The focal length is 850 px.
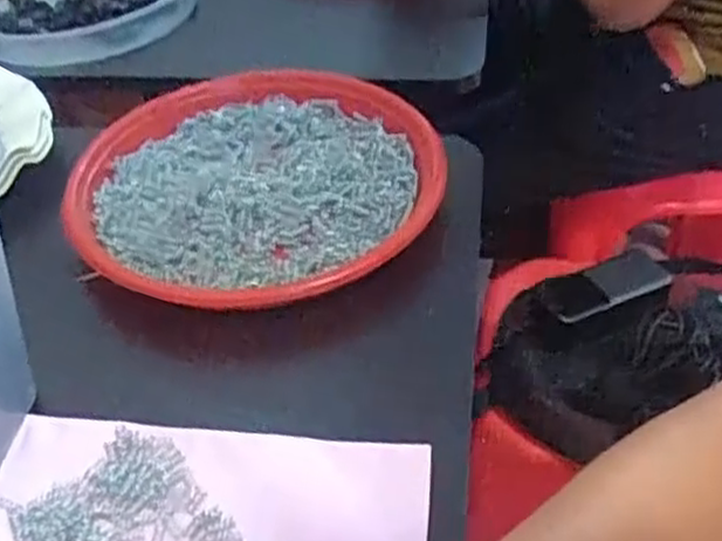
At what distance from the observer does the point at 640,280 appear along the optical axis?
0.827 metres

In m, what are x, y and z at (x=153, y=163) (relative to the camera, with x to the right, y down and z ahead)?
(-0.142, -0.073, 0.572)

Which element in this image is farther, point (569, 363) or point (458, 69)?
point (458, 69)

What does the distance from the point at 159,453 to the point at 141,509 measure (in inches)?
1.16

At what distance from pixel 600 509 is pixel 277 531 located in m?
0.139

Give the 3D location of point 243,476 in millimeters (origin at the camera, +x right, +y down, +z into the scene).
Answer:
(-55, 96, 399)

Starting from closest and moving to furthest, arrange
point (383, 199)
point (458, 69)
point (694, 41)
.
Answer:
point (383, 199) → point (694, 41) → point (458, 69)

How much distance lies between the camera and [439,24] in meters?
1.044

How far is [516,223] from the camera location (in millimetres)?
1110

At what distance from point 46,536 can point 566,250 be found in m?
0.893

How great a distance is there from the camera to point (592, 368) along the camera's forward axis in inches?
30.41

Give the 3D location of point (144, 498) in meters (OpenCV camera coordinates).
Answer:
(-0.101, 0.106, 0.394)

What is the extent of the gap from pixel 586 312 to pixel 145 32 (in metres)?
0.479

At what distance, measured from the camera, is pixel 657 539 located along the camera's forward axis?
0.334 metres

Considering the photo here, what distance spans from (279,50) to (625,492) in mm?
826

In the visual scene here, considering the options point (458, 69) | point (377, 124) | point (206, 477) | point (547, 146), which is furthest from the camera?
point (458, 69)

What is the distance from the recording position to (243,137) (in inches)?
23.62

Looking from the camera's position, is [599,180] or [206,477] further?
[599,180]

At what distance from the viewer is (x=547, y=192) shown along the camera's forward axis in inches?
41.81

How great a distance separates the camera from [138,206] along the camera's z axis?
1.762 feet

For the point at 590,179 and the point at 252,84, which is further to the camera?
the point at 590,179

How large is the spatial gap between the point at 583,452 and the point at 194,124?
1.421ft

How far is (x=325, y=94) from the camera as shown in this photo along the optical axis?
0.619 metres
